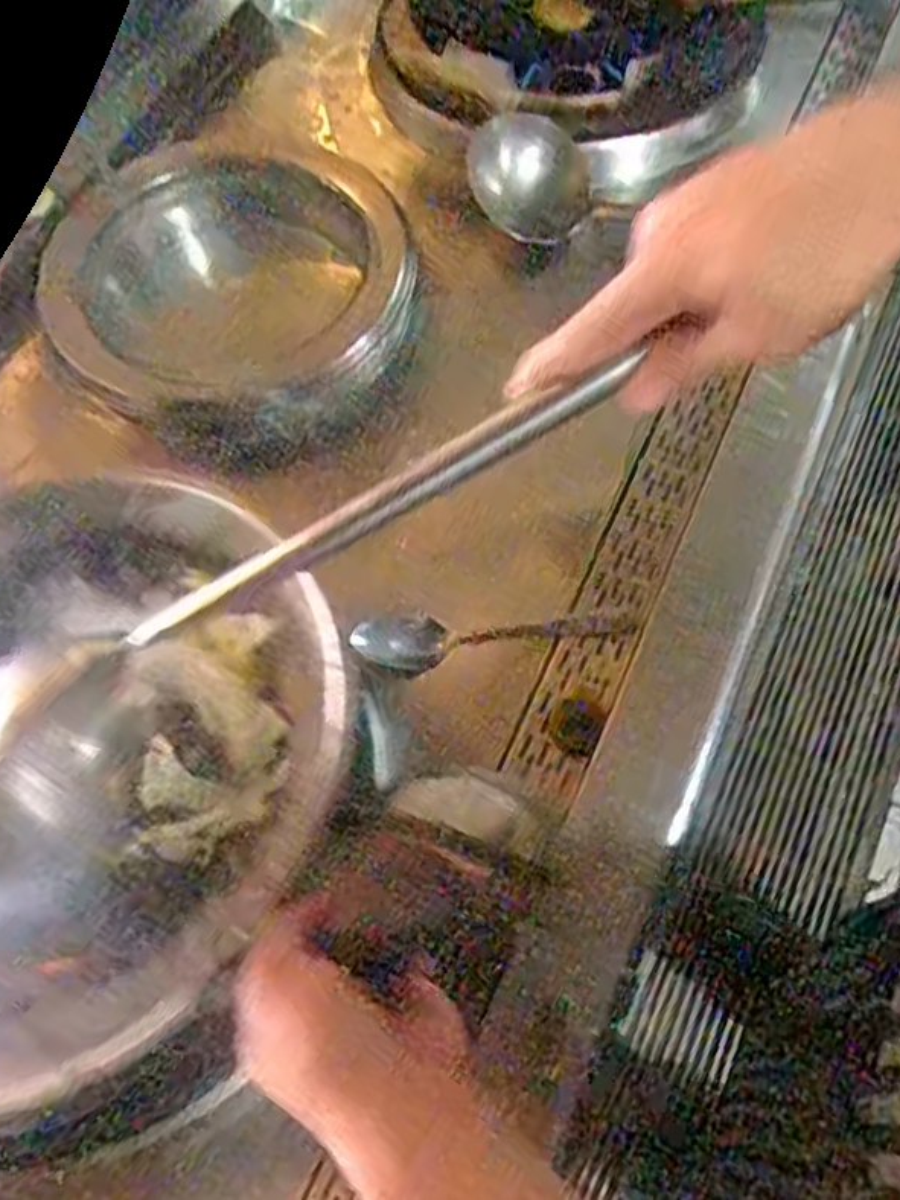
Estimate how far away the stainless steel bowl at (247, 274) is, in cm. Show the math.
Opposite edges: (34, 293), (414, 293)
Actual span across the line of sight ≈ 32.6 cm
Apparent span = 414 - 34 = 380 px
Focal length ≈ 960 px
Depth = focal length × actual span / apparent span = 960 × 32.6 / 380 = 82.4 cm
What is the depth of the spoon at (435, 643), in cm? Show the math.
Opposite edges: (348, 636), (635, 632)
Actual span across the line of sight ≈ 20.5 cm
Apparent span = √((635 - 348)² + (636 - 632)²) = 287 px
Depth = focal length × actual span / apparent span = 960 × 20.5 / 287 = 68.6 cm
